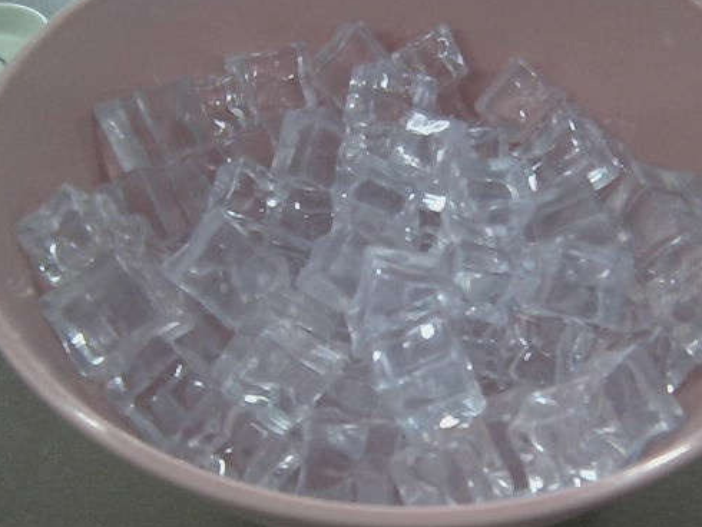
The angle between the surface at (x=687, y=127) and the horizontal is 74°.
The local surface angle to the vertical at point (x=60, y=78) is 17°.
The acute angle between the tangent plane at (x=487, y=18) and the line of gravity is 20°.
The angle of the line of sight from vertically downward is 40°.
